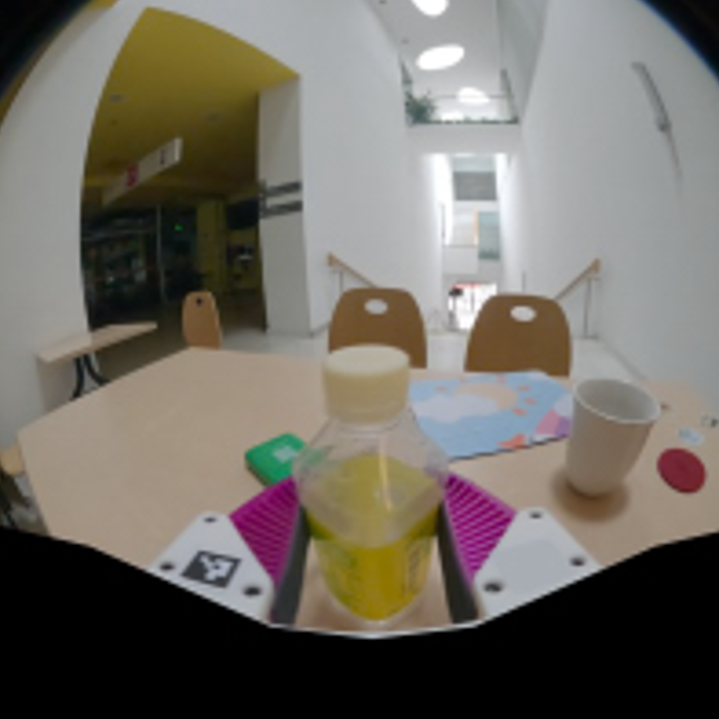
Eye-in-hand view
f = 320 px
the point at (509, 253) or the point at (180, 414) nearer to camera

point at (180, 414)

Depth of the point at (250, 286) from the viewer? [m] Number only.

7.45

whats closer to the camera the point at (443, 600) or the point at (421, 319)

point at (443, 600)

